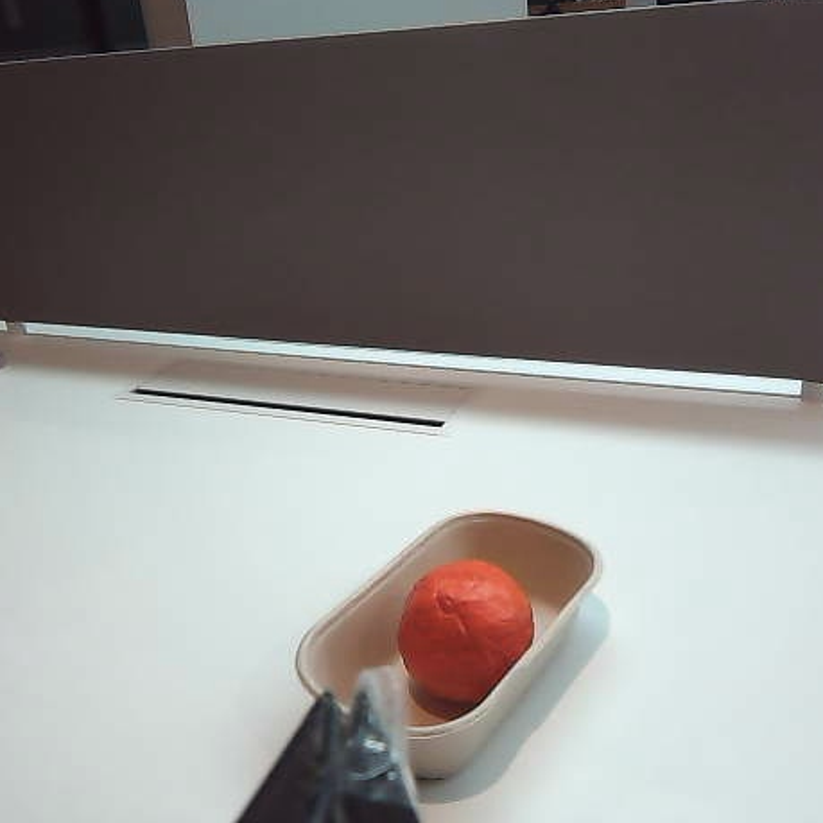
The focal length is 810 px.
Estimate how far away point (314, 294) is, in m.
0.910
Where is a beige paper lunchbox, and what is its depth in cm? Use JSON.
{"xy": [545, 558], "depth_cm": 51.2}
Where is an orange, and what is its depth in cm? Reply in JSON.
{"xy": [465, 624], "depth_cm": 41.1}
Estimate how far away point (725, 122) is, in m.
0.668
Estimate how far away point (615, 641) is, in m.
0.484
